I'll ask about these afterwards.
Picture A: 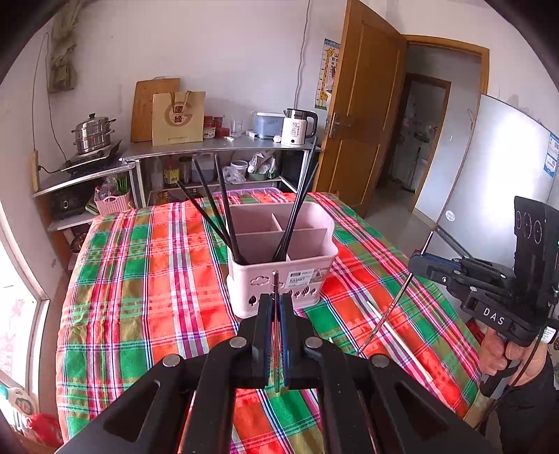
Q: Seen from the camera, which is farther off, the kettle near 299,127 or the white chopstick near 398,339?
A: The kettle.
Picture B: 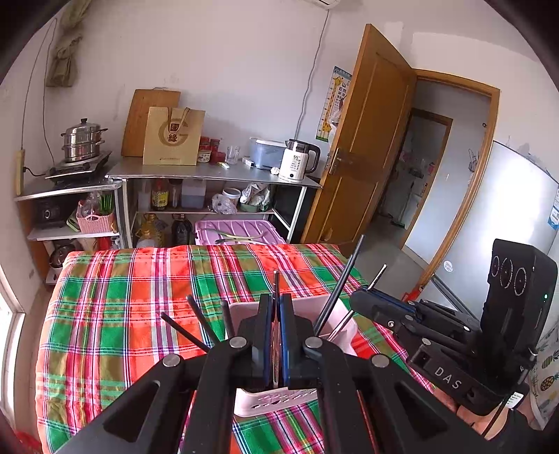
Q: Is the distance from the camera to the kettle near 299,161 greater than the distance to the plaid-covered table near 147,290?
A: Yes.
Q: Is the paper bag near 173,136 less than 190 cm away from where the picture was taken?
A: Yes.
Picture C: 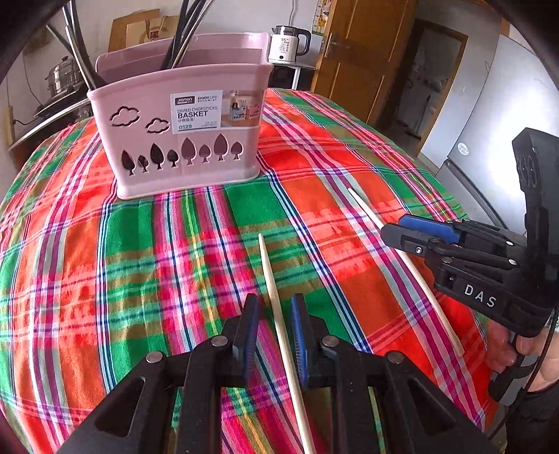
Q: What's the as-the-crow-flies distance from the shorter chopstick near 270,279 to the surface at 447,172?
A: About 100.1 cm.
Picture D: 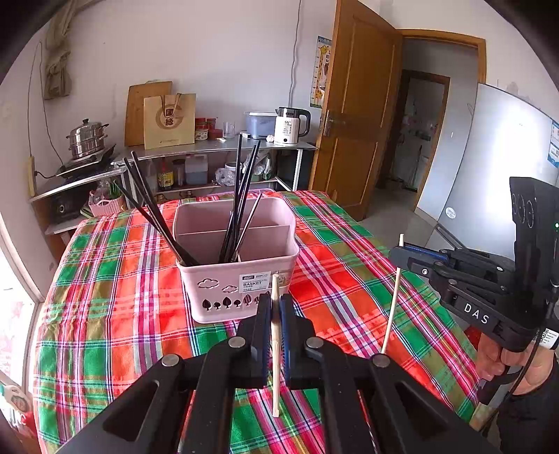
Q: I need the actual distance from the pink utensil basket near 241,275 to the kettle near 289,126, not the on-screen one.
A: About 112.4 cm.
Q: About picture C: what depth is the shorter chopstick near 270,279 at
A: About 13.7 cm.
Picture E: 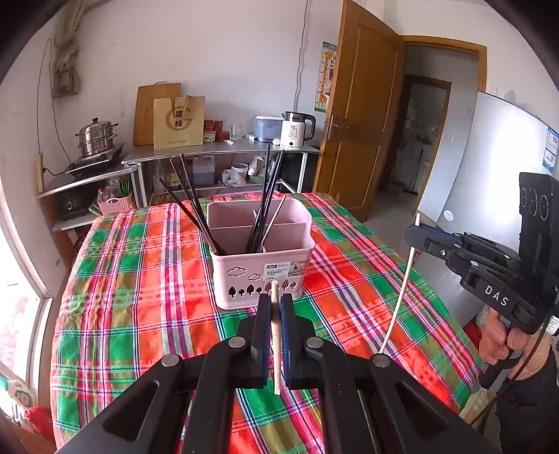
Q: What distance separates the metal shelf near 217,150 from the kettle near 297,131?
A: About 48.8 cm.
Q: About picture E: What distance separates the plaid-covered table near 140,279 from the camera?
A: About 33.8 cm.
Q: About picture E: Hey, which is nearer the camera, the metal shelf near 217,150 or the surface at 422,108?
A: The metal shelf near 217,150.
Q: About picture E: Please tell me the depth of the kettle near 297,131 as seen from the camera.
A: About 116.0 cm.
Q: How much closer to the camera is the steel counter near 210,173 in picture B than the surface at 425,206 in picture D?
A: 136.3 cm.
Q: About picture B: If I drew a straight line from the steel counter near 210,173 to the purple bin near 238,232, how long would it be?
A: About 44.8 cm.
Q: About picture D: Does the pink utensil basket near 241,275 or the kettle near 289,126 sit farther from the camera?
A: The kettle.
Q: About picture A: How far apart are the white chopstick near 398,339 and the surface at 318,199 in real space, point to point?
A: About 49.0 cm.
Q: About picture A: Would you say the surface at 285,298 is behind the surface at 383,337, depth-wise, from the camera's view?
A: No.
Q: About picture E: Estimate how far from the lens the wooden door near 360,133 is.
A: About 137.6 cm.
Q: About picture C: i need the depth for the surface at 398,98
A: About 221.1 cm.
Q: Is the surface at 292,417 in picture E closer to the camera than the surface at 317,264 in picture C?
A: No.
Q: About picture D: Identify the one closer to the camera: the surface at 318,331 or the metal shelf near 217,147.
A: The surface at 318,331.
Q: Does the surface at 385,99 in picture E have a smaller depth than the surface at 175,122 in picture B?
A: No.
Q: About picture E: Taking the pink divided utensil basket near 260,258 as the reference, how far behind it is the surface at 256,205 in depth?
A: About 5.5 cm.
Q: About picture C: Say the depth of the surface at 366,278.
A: About 15.1 cm.
